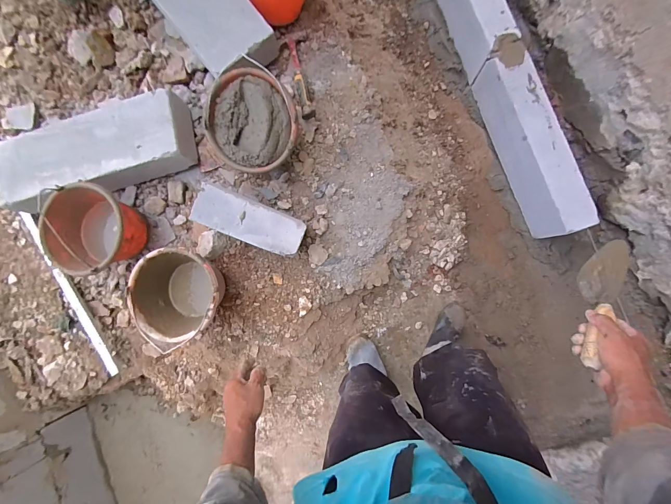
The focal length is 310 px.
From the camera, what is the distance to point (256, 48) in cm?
80.4

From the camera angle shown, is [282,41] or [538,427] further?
[538,427]

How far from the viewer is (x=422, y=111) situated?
3.538 ft

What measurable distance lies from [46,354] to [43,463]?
1.188 ft

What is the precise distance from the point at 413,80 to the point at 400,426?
1070 mm

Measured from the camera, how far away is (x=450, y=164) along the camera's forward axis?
3.591 ft

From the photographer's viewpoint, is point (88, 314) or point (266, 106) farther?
point (88, 314)

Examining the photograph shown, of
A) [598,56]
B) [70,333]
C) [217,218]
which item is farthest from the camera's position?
[70,333]

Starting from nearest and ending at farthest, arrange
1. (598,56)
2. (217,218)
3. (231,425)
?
(231,425)
(217,218)
(598,56)

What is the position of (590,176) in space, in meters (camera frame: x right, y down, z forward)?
(0.841, -0.248, 1.014)

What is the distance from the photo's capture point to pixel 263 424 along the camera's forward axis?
117.8cm

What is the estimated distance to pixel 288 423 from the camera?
3.822 feet

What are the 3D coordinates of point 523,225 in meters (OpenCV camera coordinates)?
(0.644, -0.090, 1.054)

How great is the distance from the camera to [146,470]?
1203 millimetres

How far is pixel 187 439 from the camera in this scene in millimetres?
1194

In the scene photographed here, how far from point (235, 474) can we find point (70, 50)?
3.932ft

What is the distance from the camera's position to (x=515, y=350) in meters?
1.070

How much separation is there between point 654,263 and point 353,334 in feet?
3.047

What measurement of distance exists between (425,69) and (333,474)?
1.210m

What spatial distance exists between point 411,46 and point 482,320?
3.286 feet

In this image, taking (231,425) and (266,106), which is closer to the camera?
(231,425)

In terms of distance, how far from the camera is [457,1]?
3.051 ft

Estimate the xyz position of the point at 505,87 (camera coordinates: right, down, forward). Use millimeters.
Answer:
(487, -470, 880)
